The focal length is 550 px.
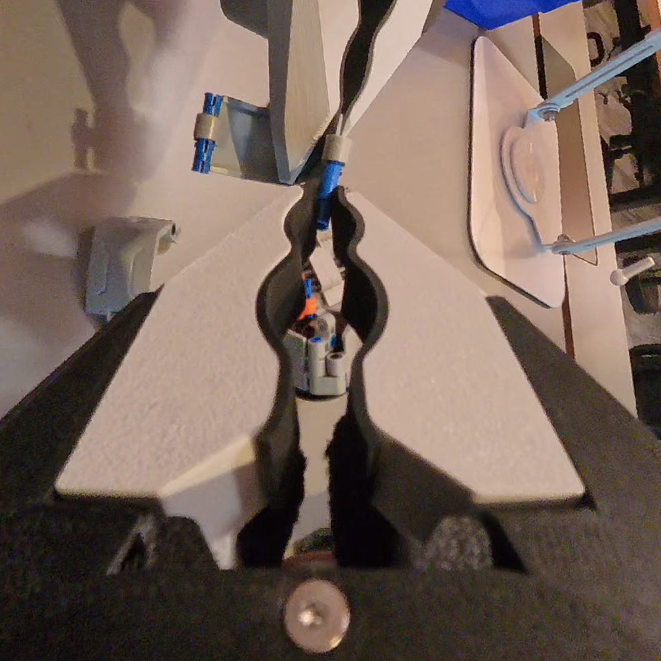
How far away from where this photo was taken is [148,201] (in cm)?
22.7

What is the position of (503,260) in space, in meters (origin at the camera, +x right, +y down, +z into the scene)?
(0.141, -0.062, 0.446)

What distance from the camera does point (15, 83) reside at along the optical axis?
190 millimetres

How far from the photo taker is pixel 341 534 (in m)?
0.28

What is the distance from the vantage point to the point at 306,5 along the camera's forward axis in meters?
0.13

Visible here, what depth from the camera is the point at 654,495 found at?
6.9cm

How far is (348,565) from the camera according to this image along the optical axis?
0.27 m

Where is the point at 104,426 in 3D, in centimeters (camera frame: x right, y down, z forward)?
(-2.9, 1.1, 7.3)

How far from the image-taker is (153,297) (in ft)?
0.30

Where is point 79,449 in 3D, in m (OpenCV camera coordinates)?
(-0.031, 0.014, 0.071)

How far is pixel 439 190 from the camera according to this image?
395 millimetres

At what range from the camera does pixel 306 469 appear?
0.923 ft
